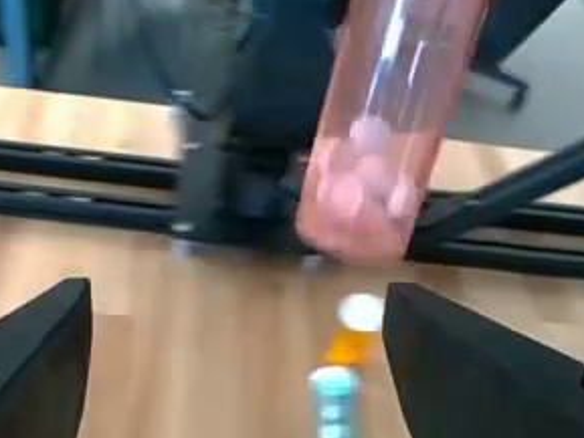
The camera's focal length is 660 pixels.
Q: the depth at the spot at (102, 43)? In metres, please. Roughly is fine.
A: 2.13 metres
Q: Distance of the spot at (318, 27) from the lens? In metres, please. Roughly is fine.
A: 0.43 metres
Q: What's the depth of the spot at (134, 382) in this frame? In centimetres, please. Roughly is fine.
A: 43 centimetres
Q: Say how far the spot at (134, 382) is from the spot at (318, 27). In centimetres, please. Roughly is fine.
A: 26 centimetres
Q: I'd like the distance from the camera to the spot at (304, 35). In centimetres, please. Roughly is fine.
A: 43 centimetres
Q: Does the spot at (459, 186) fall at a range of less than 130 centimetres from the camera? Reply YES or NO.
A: YES
